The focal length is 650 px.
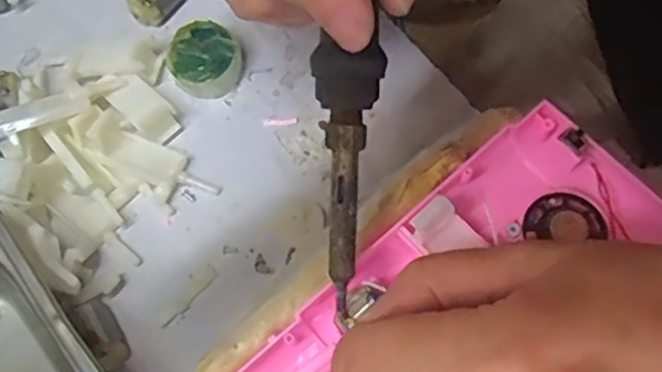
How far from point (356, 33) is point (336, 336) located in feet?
0.351

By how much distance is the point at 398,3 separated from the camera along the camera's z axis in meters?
0.187

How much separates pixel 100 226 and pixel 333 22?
152 millimetres

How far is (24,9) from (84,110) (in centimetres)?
8.6

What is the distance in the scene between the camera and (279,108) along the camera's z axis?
0.973 ft

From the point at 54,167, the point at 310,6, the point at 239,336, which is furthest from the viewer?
the point at 54,167

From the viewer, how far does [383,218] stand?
23.3 centimetres

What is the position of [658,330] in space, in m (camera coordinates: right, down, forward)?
(0.070, 0.031, 0.143)

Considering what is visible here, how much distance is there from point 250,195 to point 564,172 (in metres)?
0.128

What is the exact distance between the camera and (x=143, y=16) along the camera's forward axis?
1.004 feet

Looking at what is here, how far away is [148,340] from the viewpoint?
0.847ft

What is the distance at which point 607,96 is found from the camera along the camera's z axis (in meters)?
0.350

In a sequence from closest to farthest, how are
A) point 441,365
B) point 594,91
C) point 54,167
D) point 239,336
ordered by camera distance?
point 441,365, point 239,336, point 54,167, point 594,91

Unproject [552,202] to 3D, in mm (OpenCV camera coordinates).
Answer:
(79, 6, 235)

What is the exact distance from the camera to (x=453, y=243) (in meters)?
0.227

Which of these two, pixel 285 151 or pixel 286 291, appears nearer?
pixel 286 291

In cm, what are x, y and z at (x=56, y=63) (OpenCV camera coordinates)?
(-13.1, -5.8, 30.1)

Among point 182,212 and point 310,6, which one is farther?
point 182,212

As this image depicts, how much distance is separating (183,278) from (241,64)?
0.101 meters

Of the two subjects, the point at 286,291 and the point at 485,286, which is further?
the point at 286,291

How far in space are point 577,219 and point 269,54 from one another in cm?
15.5

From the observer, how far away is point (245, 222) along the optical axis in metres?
0.277

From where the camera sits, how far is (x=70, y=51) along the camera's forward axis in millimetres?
300
